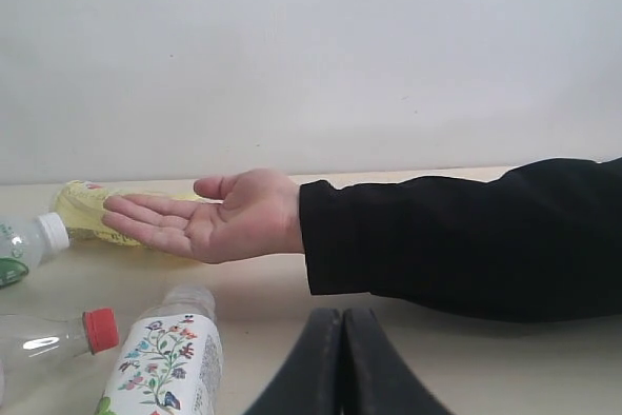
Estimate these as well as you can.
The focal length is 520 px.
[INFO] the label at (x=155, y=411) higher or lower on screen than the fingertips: Lower.
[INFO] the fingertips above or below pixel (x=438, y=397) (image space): Above.
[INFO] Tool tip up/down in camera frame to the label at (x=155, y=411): Down.
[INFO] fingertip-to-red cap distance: 33 centimeters.
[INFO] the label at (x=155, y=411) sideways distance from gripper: 9 centimeters to the left.
